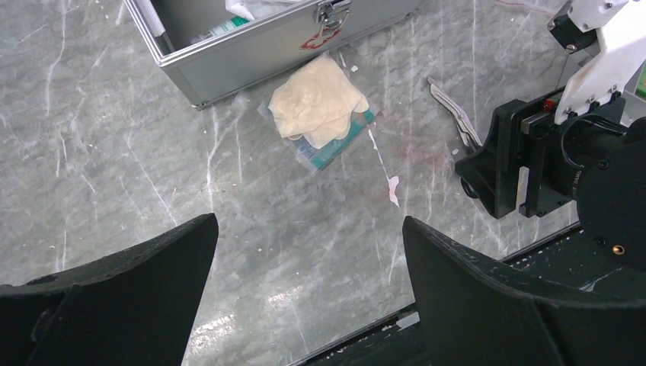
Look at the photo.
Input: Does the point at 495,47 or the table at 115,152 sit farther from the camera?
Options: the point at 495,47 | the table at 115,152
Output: the point at 495,47
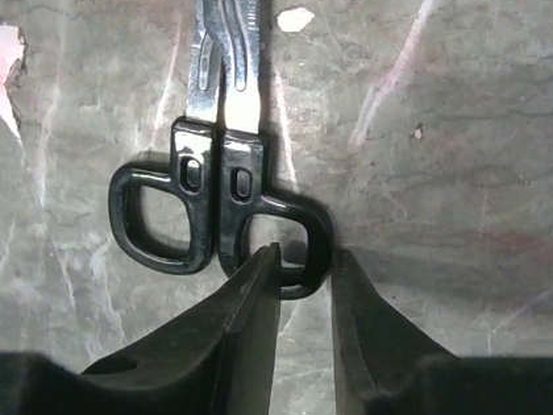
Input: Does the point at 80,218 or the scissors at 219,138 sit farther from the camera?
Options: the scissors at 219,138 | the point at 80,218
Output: the point at 80,218
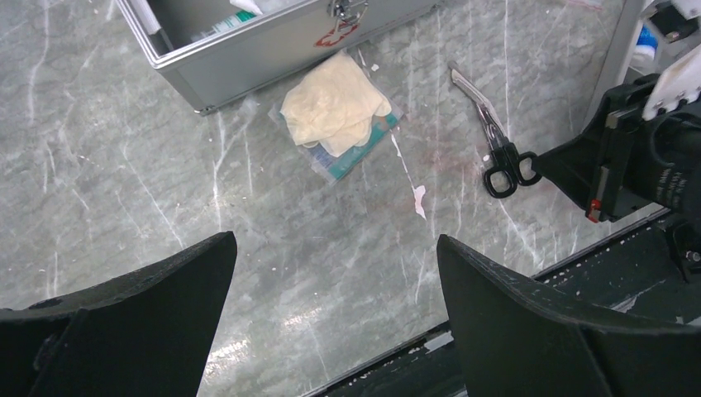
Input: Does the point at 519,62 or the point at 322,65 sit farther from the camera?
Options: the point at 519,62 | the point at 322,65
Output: the point at 519,62
